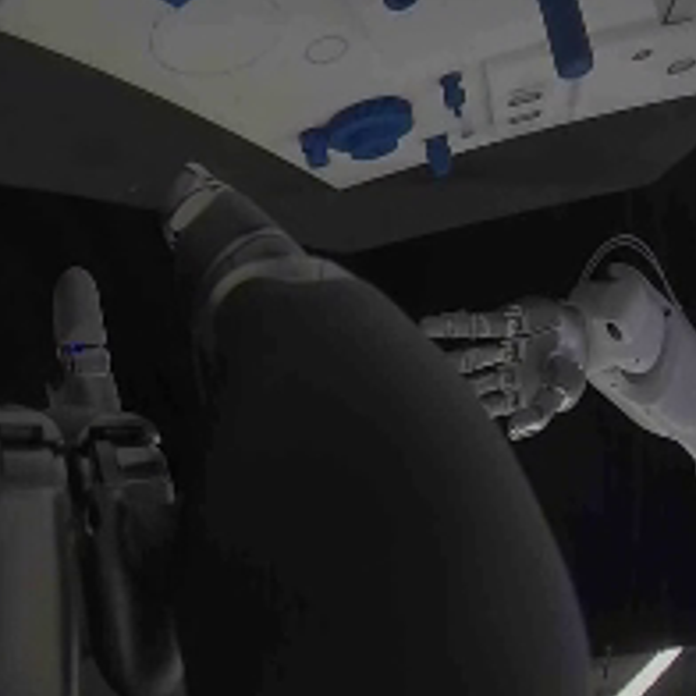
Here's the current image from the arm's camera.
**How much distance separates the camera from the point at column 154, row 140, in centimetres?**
28.7 centimetres

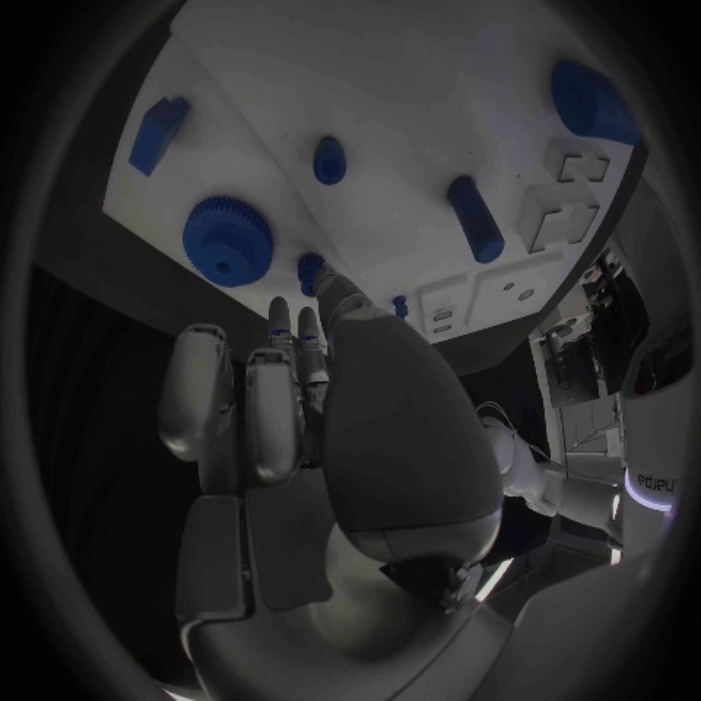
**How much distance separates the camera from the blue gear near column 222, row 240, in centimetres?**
9.3 centimetres

